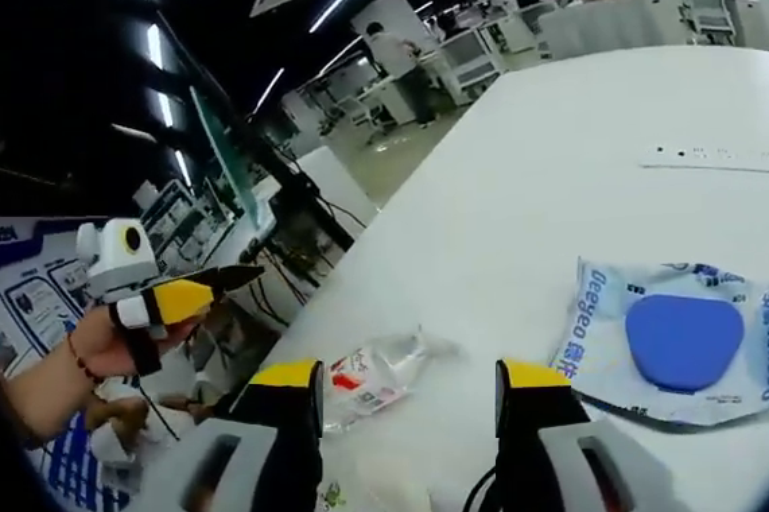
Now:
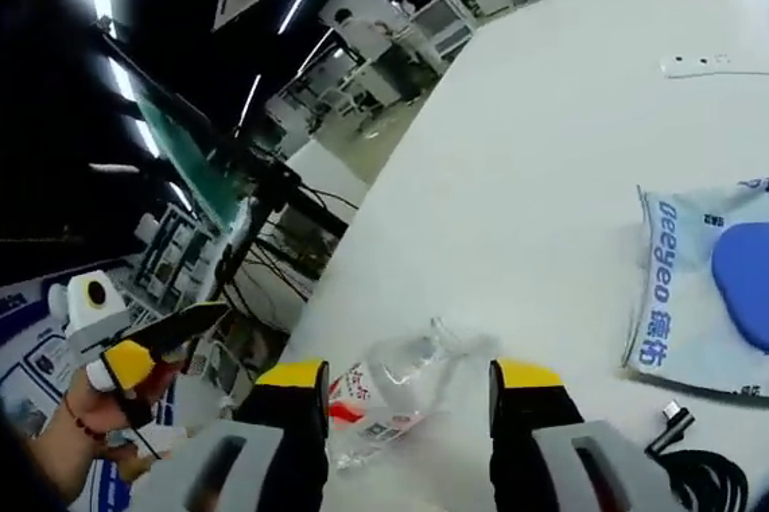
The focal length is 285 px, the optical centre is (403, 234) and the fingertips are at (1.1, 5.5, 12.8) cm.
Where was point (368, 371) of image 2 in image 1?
[369, 353]
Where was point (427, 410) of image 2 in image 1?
[406, 390]
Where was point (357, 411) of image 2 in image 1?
[356, 381]
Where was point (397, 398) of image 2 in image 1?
[390, 376]
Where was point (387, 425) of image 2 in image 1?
[376, 395]
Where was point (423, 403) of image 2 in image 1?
[406, 384]
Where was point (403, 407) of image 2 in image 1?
[391, 383]
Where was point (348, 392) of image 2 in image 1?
[350, 367]
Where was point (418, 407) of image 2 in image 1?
[404, 385]
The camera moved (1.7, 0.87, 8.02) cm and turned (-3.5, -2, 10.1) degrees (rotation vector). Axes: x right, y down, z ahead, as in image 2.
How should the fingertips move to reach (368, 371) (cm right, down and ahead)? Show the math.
In image 1: (369, 353)
Lens distortion: small
With the camera's turn undone = (369, 353) rotated by (3.5, 2, -10.1) degrees = (399, 336)
Disparity in y = 336 - 371 = -35 px
Pixels from centre = 336 - 234 = 102 px
Depth = (focal length · move down - pixels from centre · move ahead) / disparity = (285 · 0.87 - 102 · 8.02) / (-35) = (247.95 - 818.04) / (-35) = -570.09 / (-35) = 16.3 cm
Right of the camera ≈ -2.2 cm
Down from the camera ≈ 8.6 cm
From the fingertips = (right, down, depth) - fingertips = (-2.2, 8.6, 16.3) - (1.1, 5.5, 12.8) = (-3.3, 3.1, 3.5) cm
If I closed now, would that point be between the fingertips? no
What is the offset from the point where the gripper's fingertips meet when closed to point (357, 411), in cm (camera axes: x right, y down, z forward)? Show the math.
In image 1: (356, 381)
Lens distortion: too large to triangulate
Depth ≈ 14.8 cm
Right of the camera ≈ -2.8 cm
Down from the camera ≈ 10.9 cm
From the fingertips = (right, down, depth) - fingertips = (-2.8, 10.9, 14.8) - (1.1, 5.5, 12.8) = (-3.9, 5.4, 2.0) cm
If I closed now, would that point be between the fingertips? no
